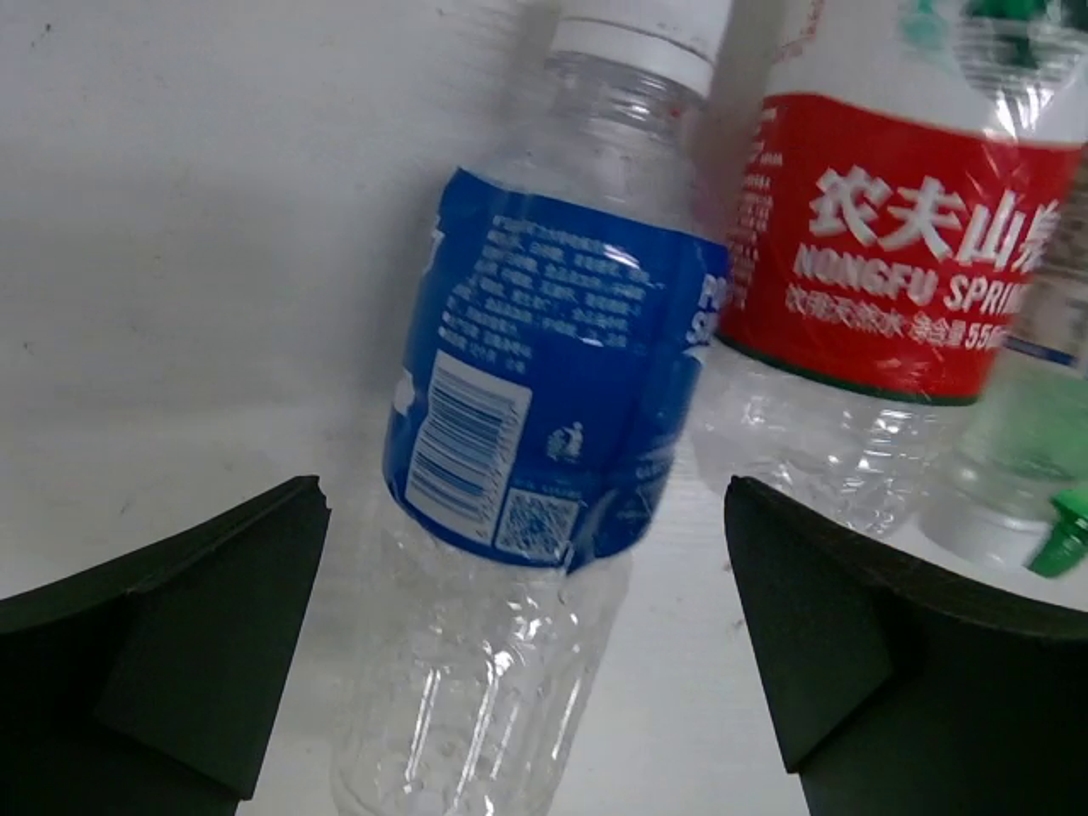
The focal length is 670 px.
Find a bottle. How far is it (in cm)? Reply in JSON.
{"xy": [572, 289], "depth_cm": 11.6}
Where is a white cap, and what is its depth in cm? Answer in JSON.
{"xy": [667, 38], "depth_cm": 12.3}
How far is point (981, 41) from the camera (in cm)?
11.1
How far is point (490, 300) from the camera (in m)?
0.121
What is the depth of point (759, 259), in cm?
13.8
